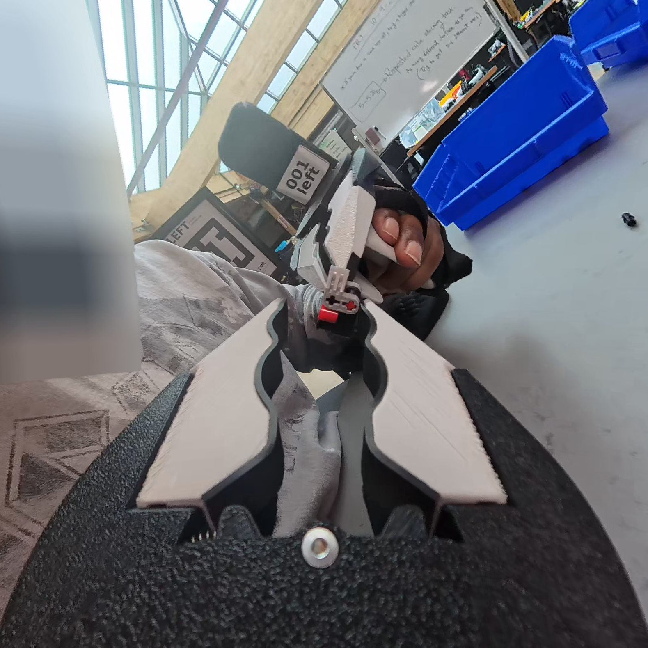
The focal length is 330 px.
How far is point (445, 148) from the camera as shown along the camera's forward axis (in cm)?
65.7

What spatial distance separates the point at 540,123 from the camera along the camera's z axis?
599 mm

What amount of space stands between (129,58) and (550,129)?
22.422 ft

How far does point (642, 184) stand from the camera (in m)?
0.269

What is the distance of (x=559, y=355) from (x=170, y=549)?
0.743ft

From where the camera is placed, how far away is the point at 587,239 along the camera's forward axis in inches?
10.58

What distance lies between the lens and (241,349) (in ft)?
0.334

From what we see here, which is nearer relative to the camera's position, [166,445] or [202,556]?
[202,556]

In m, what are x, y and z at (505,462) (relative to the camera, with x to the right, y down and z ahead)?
(0.038, 0.029, 0.068)

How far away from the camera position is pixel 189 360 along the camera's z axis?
0.276 m

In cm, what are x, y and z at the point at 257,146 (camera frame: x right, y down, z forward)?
(-4.9, -12.9, 24.7)

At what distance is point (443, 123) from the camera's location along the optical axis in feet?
8.728

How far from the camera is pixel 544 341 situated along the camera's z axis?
0.220m

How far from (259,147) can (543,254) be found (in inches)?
10.18

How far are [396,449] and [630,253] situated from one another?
0.251 meters

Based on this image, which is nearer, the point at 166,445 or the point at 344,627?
the point at 344,627

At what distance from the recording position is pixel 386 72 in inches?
83.71

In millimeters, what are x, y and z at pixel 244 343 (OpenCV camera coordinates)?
(-25, 7, 105)

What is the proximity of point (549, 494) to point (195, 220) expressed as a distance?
3.128 feet

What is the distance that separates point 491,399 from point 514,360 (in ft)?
0.555
